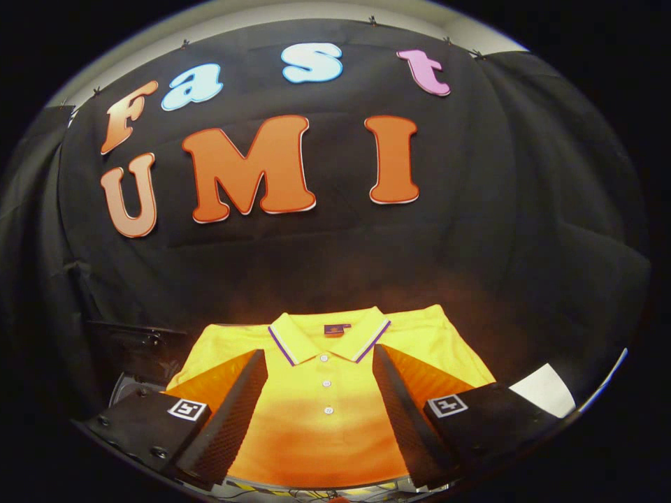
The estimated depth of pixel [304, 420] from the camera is 19 centimeters.
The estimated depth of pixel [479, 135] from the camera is 70 centimeters.
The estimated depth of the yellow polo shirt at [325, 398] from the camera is 22 centimeters.
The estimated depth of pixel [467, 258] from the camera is 86 centimeters.
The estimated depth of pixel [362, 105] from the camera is 62 centimeters.
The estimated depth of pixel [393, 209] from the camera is 76 centimeters.
